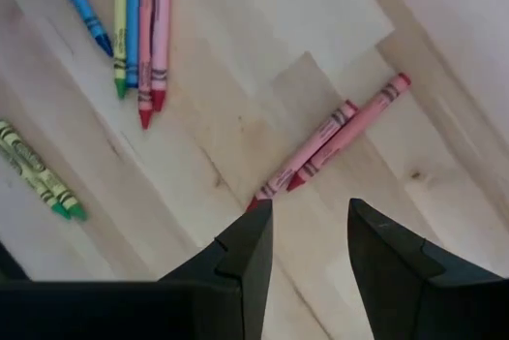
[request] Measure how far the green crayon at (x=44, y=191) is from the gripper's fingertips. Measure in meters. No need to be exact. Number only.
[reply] 0.21
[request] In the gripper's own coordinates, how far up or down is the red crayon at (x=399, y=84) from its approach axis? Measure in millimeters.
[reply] up 37
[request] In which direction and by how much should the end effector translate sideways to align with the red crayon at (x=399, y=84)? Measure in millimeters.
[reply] right 49
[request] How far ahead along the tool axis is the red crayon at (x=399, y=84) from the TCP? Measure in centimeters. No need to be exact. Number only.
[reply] 7
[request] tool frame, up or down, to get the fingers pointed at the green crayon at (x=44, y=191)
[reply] down
